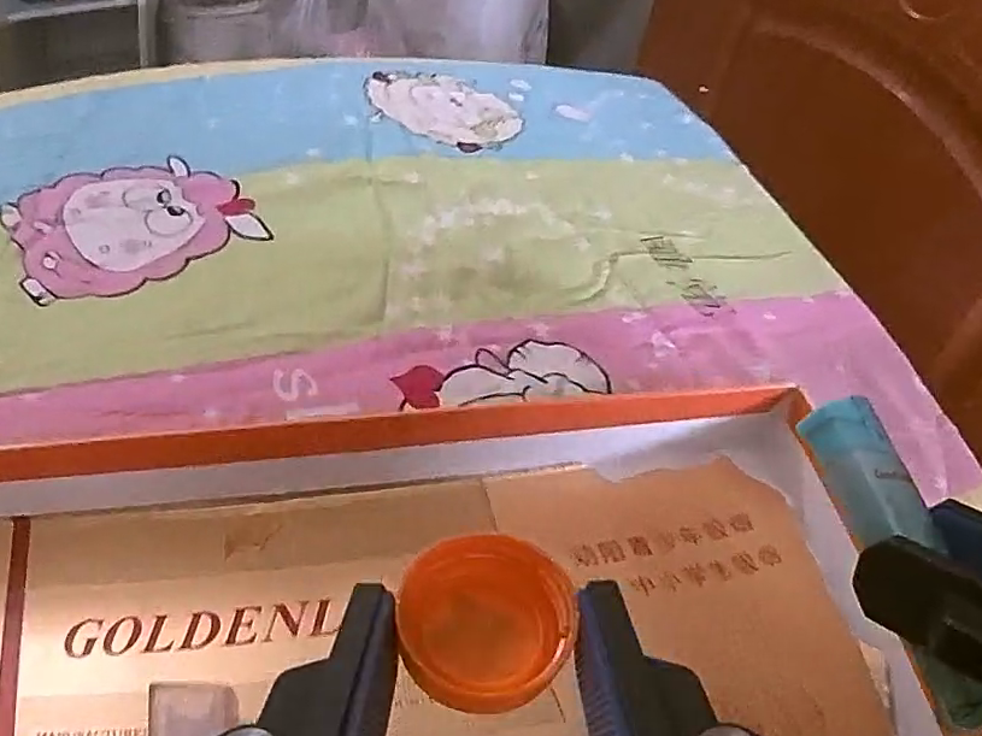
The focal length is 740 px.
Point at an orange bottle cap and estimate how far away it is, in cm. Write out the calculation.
Location: (486, 612)
Endpoints: (484, 535), (484, 712)
Size in the image = 712 - 535 = 177 px
Real size ≈ 3.0 cm
Depth = focal length · real size / size in the image = 740 · 3.0 / 177 = 12.5 cm
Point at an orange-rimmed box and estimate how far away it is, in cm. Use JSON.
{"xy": [580, 476], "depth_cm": 24.0}
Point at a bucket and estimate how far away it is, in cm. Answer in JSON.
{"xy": [211, 13], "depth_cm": 130.9}
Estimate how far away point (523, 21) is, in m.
1.187
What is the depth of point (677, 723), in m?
0.084
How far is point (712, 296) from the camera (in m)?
0.331
